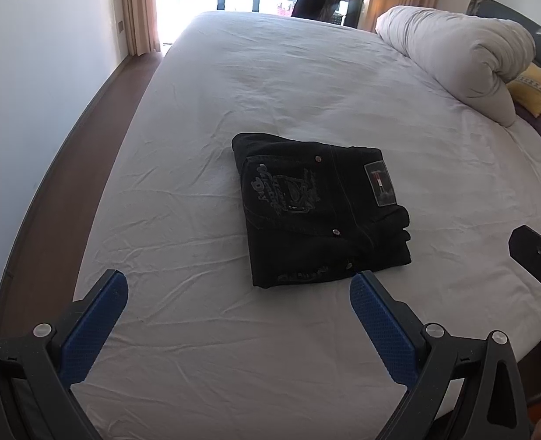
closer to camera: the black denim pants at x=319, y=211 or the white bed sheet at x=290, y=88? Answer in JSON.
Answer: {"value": "black denim pants"}
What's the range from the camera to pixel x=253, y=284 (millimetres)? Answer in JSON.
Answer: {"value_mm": 353}
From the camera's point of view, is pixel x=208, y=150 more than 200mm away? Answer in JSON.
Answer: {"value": true}
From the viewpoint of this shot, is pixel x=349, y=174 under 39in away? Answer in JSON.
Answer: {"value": true}
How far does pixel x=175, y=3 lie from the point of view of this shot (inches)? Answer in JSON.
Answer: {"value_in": 66.3}
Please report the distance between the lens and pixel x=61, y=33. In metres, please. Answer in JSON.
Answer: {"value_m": 0.819}
